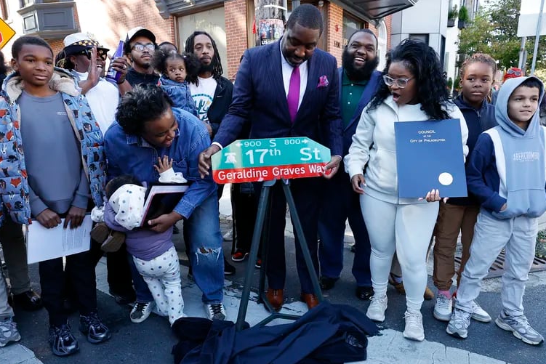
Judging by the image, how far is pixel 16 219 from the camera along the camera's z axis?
90.1 inches

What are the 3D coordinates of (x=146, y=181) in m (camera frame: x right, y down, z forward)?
(-0.85, 0.00, 2.55)

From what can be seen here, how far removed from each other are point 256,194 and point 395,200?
1.02 metres

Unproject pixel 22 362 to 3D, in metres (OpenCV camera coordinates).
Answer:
(-1.57, 1.13, 2.39)

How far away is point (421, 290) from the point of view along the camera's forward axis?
255cm

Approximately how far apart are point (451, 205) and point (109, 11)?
11463 millimetres

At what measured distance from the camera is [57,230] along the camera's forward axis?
94.7 inches

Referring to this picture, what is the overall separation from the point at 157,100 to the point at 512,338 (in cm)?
277

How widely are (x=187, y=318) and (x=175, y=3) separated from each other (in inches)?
349

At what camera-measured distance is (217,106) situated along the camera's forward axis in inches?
136

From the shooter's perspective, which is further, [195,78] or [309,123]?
[195,78]

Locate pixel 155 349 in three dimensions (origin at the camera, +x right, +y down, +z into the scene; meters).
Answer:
(-0.77, 1.10, 2.51)

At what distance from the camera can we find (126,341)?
8.51 feet

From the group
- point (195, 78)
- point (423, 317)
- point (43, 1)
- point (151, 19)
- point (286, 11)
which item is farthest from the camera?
point (43, 1)

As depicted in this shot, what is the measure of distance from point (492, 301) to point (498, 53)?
1775cm

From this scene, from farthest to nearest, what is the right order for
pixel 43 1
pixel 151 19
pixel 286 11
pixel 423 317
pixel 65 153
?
pixel 43 1 → pixel 151 19 → pixel 286 11 → pixel 423 317 → pixel 65 153

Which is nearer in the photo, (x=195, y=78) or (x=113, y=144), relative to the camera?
(x=113, y=144)

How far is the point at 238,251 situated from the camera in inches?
151

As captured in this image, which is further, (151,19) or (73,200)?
(151,19)

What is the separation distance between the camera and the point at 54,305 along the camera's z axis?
2458mm

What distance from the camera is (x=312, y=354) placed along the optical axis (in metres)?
2.22

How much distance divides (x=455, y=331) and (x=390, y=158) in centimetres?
125

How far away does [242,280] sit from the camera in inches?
135
